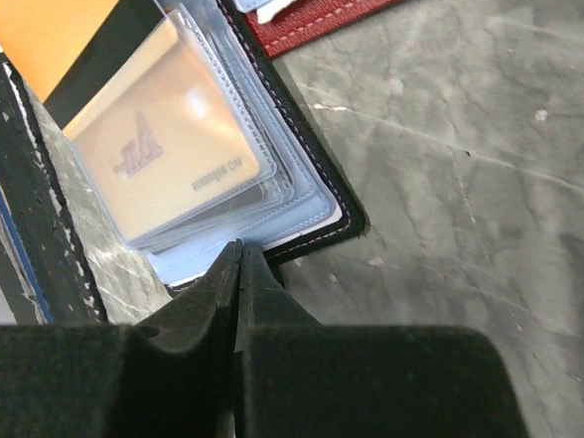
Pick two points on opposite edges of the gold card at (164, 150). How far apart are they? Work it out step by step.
Real span ≈ 5.0 cm
Opposite edges: (120, 69), (196, 208)
Span in pixels = √((196 - 120)² + (208 - 69)²) = 158 px
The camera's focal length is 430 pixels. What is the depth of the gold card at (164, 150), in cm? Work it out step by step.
Distance = focal length × real span / span in pixels = 430 × 5.0 / 158 = 13.6 cm
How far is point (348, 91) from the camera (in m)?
0.115
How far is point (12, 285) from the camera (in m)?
0.294
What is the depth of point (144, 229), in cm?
16.5
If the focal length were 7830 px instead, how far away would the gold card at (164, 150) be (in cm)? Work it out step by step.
Distance = focal length × real span / span in pixels = 7830 × 5.0 / 158 = 247.8 cm
